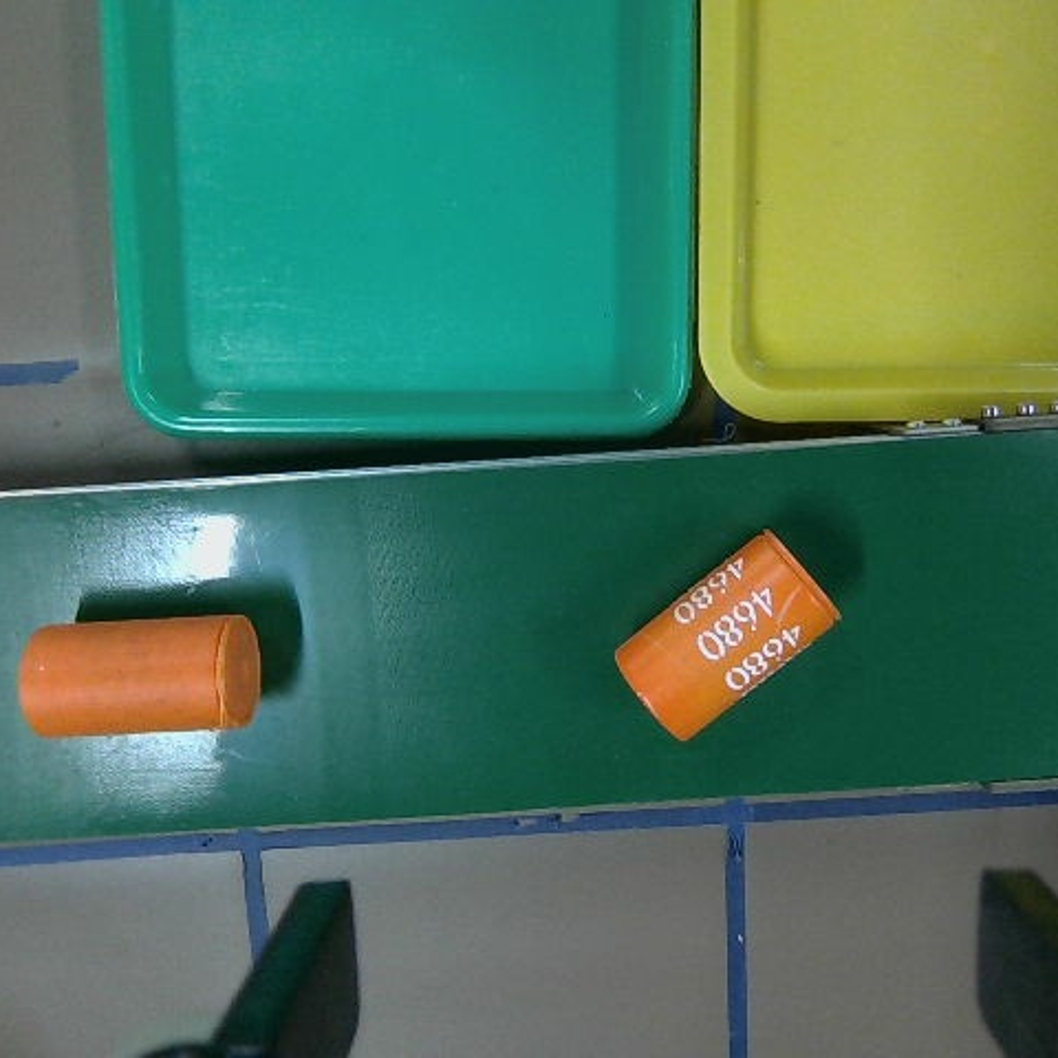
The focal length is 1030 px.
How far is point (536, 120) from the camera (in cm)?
45.8
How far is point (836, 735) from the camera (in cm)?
43.3
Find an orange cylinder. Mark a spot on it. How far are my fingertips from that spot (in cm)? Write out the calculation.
Where the fingertips would meet: at (659, 898), depth ≈ 16.0 cm
Orange cylinder: at (735, 629), depth ≈ 39.9 cm
Ahead = object depth - fingertip depth = 39.9 - 16.0 = 23.9 cm
Right of the fingertips ≈ 4.7 cm
Down from the fingertips ≈ -1.9 cm
Distance = √(ahead² + right² + down²) = √(23.9² + 4.7² + (-1.9)²) = 24.4 cm
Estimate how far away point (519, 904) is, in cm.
51.8
